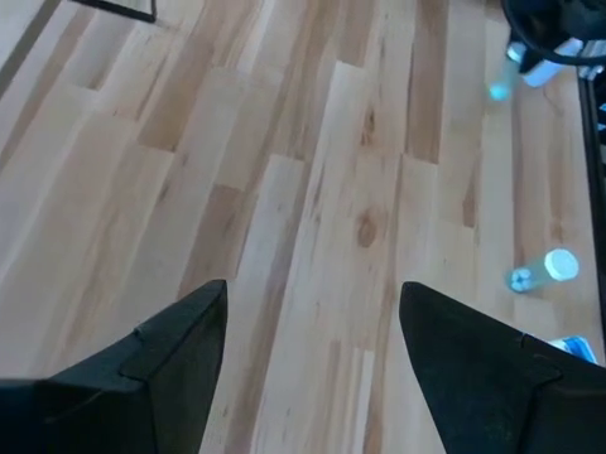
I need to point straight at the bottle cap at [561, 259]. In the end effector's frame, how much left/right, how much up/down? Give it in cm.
22.6 centimetres to the right and 8.6 centimetres down
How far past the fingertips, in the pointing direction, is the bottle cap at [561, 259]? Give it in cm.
22.2 centimetres
